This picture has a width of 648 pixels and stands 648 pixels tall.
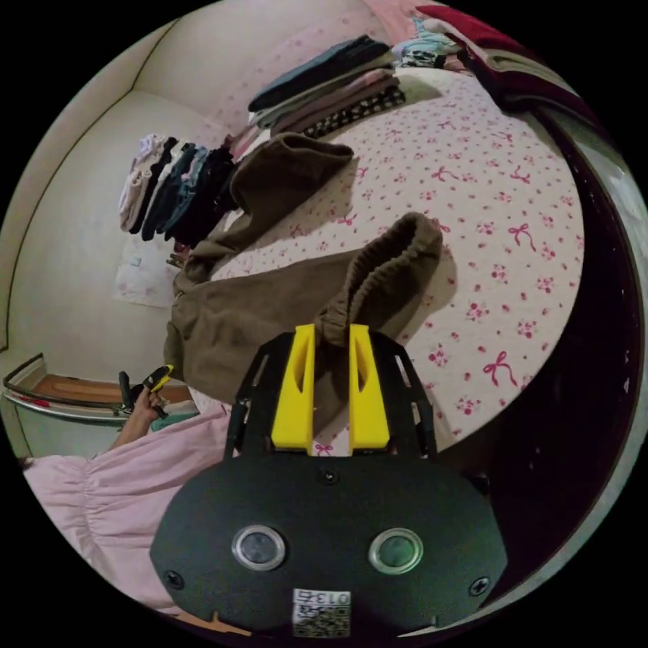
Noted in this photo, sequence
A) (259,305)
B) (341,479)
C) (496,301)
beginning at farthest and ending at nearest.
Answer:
(259,305) > (496,301) > (341,479)

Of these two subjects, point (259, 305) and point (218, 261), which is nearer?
point (259, 305)

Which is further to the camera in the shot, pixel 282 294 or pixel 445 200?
pixel 282 294

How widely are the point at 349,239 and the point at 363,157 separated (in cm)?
16.3

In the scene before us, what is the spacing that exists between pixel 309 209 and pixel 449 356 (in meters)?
0.288

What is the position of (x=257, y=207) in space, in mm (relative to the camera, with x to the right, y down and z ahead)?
(-117, -205, 292)

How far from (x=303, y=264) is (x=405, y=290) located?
0.146 metres

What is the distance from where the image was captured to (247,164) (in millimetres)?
210

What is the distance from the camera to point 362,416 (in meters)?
0.066

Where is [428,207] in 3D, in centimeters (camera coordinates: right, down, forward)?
(11.3, -12.8, 16.8)

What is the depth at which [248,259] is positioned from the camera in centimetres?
37.0

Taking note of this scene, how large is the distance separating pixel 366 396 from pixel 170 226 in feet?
2.881

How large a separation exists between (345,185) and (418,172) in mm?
111

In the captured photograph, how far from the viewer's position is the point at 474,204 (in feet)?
0.449

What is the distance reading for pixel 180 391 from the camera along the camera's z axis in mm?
1351

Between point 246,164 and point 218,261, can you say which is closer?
point 246,164

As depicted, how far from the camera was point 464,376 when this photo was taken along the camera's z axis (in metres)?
0.131

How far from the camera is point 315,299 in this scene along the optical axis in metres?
0.235

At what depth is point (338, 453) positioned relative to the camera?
18.7 centimetres

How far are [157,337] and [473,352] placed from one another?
2.340m

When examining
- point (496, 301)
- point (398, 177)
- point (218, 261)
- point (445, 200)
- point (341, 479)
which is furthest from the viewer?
point (218, 261)

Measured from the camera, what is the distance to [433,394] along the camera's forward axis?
14.4 cm

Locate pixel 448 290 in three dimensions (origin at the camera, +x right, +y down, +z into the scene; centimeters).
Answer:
(11.1, -3.0, 14.9)
